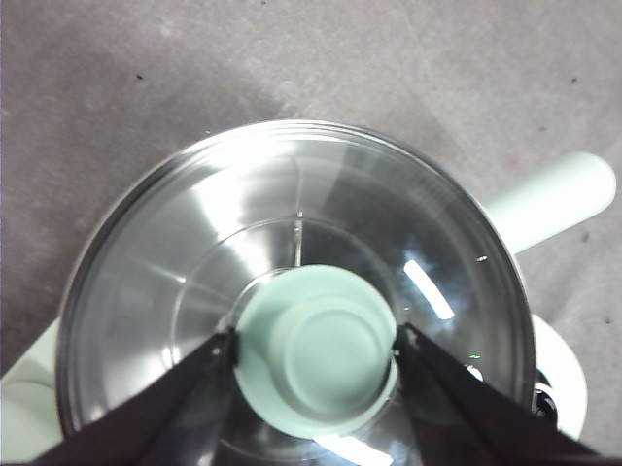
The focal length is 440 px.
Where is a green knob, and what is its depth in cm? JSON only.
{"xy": [321, 349], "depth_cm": 10.6}
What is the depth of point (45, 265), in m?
0.275
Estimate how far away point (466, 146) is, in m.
0.328
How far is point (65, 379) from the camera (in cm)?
13.7
